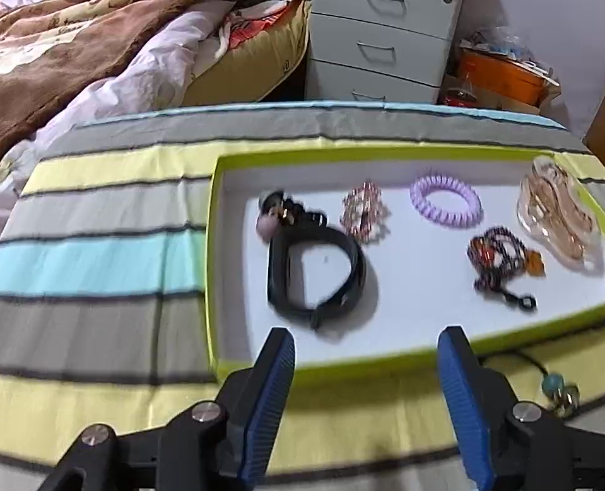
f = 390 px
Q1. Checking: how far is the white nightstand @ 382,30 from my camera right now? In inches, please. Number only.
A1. 34.7

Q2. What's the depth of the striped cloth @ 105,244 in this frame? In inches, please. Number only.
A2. 9.4

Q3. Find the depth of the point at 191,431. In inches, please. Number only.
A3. 2.9

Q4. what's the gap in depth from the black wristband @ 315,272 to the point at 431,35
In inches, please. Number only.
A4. 24.1

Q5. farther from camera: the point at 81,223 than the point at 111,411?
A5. yes

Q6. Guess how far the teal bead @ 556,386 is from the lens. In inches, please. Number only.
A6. 6.6

